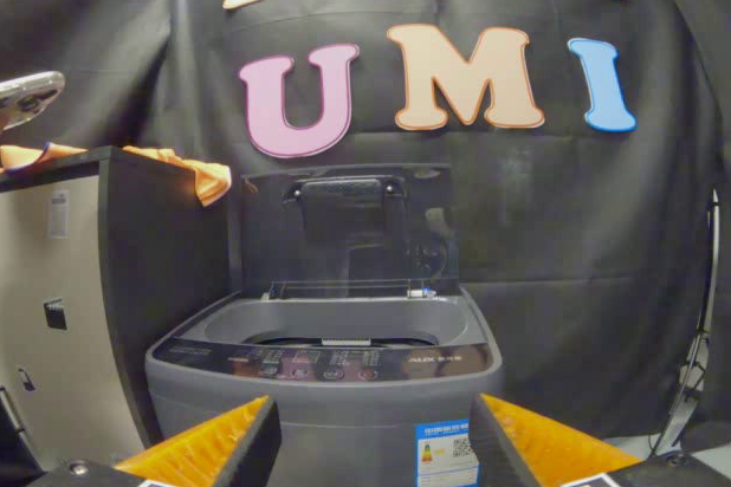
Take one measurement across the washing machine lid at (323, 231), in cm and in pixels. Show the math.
Actual span ~ 35.4 cm
Edges: (233, 233), (453, 229)
Apparent span = sqrt((453 - 233)**2 + (233 - 229)**2) = 220 px
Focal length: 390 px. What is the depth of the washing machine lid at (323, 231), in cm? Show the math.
Distance from the camera = focal length * actual span / apparent span = 390 * 35.4 / 220 = 62.8 cm
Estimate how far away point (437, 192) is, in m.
0.585
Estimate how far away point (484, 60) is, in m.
0.754
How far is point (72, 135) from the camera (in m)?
0.639
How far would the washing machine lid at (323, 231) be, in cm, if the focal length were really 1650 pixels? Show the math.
Distance from the camera = focal length * actual span / apparent span = 1650 * 35.4 / 220 = 265.5 cm
